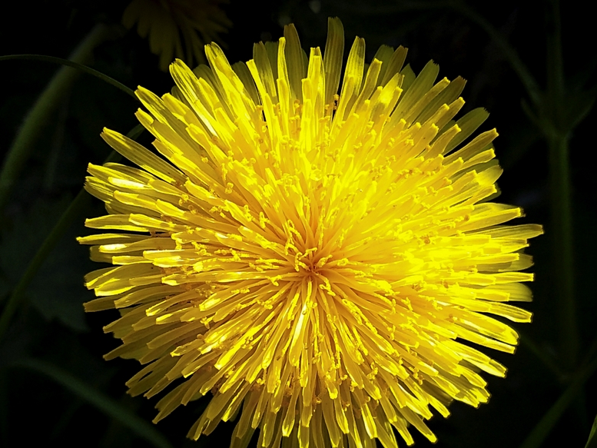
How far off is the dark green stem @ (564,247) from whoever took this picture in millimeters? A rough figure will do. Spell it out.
eighty-five millimetres

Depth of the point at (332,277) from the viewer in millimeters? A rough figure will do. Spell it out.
sixty-seven millimetres

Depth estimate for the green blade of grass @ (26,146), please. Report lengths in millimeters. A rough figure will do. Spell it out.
eighty-three millimetres

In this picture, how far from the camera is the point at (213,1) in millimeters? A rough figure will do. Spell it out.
eighty millimetres

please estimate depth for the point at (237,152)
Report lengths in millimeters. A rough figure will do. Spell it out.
sixty-five millimetres

